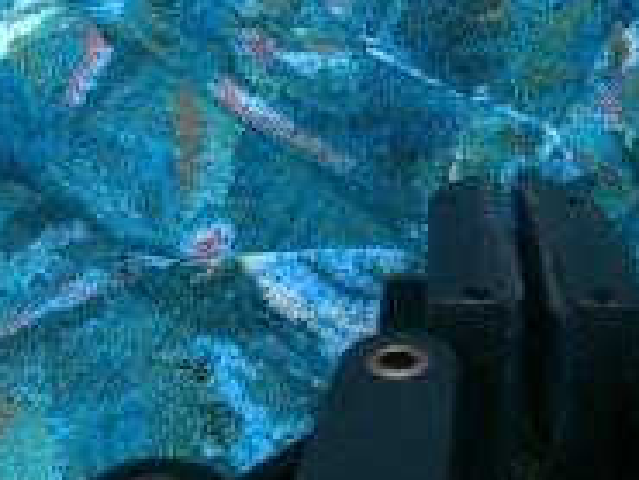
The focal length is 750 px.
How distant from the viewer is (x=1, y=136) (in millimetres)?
105

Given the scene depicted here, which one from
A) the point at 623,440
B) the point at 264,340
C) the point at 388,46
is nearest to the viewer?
the point at 623,440

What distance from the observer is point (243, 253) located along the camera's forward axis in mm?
97

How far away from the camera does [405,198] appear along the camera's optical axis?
101 millimetres

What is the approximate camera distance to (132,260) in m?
0.10

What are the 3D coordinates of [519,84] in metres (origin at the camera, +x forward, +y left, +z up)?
(0.108, -0.030, 0.023)

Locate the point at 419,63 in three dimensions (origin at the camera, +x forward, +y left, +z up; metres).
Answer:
(0.116, -0.016, 0.028)

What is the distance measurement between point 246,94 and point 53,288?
0.04m

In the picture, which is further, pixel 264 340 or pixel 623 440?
pixel 264 340

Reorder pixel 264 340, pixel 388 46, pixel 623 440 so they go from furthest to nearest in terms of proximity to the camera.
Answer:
pixel 388 46 > pixel 264 340 > pixel 623 440

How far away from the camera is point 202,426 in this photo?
90 mm

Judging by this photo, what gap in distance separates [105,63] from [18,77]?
1.3 centimetres

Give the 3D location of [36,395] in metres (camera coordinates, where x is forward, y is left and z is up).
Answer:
(0.095, 0.032, -0.018)

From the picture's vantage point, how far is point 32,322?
99 millimetres

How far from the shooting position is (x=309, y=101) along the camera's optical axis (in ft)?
0.35

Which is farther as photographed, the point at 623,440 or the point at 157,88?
the point at 157,88

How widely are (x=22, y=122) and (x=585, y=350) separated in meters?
0.08

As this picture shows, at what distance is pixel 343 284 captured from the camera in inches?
3.71

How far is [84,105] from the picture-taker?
104 mm

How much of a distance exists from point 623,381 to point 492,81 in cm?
5.5

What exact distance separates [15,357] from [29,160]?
25 millimetres

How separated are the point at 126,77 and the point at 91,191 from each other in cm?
1.6
